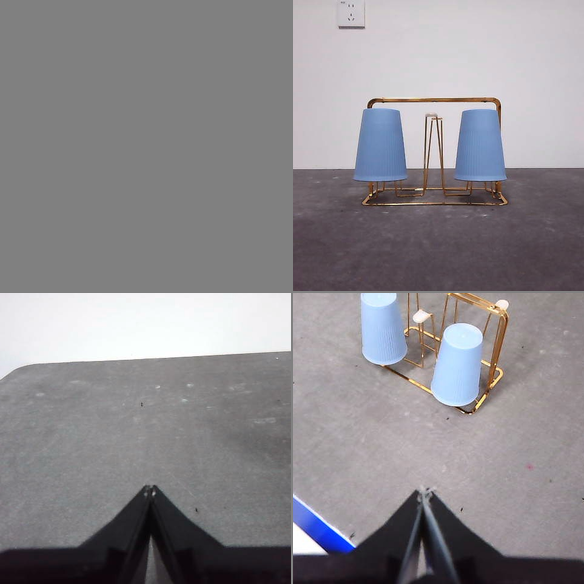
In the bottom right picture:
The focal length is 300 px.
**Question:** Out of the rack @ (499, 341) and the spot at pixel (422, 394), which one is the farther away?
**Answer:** The spot at pixel (422, 394).

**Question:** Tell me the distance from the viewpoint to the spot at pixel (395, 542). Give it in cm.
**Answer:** About 8cm.

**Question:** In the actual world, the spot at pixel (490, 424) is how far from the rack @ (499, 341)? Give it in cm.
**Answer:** About 14cm.

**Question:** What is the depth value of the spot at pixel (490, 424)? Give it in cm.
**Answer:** About 53cm.

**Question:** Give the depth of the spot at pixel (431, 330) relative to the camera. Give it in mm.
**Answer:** About 642mm.

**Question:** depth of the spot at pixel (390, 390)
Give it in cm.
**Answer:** About 56cm.

